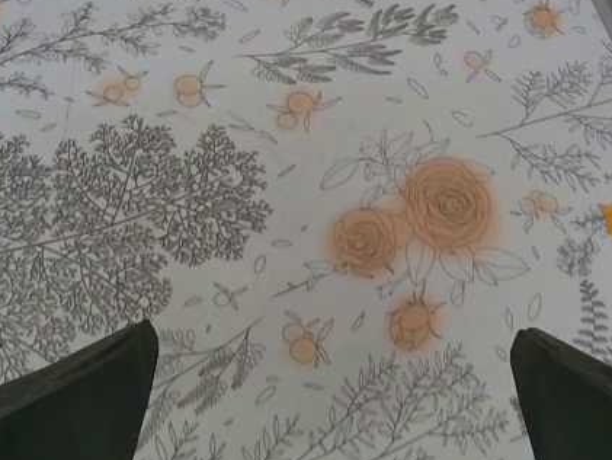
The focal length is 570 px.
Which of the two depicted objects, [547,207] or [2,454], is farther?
[547,207]

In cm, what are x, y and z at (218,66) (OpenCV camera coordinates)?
(-3.7, -7.0, 25.3)

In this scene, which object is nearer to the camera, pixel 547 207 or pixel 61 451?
pixel 61 451

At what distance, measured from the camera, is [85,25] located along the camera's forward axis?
9.86 inches

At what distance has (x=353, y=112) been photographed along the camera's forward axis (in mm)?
255

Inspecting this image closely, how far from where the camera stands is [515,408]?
0.220 metres

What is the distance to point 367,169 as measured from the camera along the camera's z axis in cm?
24.6

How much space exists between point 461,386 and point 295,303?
0.241ft

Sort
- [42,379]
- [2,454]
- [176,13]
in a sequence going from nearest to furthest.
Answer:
1. [2,454]
2. [42,379]
3. [176,13]

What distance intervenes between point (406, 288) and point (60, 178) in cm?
14.2

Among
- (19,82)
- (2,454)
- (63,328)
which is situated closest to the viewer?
(2,454)

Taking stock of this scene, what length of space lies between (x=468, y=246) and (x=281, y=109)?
0.099 metres

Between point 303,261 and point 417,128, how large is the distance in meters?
0.082

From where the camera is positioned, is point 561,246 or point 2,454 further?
point 561,246

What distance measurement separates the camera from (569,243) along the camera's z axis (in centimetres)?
24.8

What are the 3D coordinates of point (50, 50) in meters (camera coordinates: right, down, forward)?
(-0.105, -0.073, 0.244)

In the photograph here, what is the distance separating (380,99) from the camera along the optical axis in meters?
0.259

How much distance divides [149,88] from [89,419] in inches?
6.51

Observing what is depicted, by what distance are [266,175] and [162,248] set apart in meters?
0.052

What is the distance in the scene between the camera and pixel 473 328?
0.229 meters

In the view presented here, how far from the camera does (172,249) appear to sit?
223mm

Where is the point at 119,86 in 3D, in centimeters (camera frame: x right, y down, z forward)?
(-7.6, -5.9, 24.3)

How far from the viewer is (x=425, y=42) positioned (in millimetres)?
273
